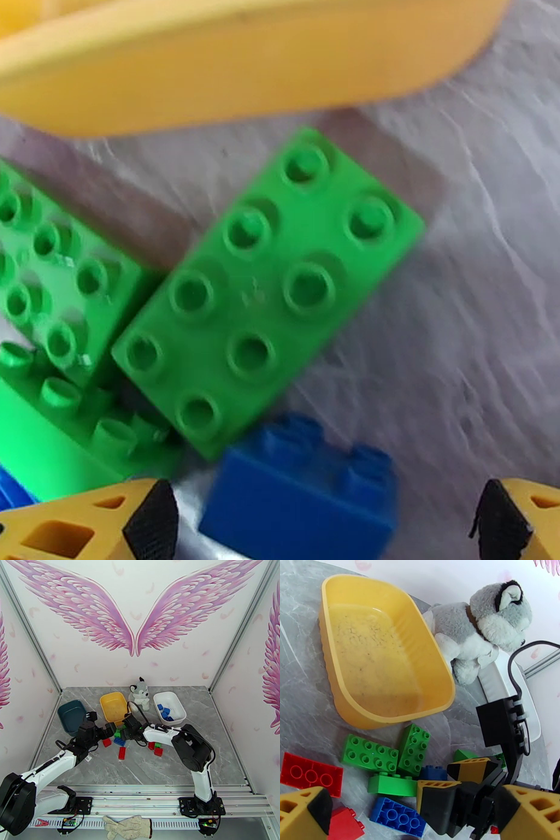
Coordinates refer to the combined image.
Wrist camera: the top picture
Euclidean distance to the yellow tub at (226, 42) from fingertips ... 3.3 in
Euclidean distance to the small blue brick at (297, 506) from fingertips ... 0.6 in
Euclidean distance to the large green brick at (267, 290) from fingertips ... 1.7 in
